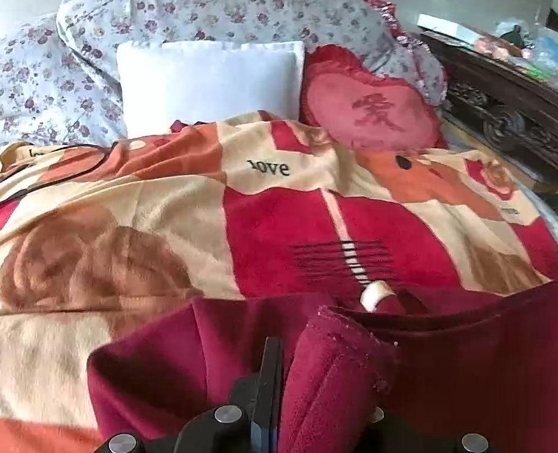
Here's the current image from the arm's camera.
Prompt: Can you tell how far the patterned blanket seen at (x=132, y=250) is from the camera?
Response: Depth: 29.2 cm.

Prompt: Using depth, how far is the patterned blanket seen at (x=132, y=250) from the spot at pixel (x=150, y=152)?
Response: I get 16.4 cm.

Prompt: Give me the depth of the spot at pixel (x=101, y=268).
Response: Depth: 27.0 cm.

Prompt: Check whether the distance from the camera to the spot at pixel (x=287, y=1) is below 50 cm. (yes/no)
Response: no

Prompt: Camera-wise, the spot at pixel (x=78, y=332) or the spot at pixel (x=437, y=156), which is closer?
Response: The spot at pixel (x=78, y=332), by the look of it.

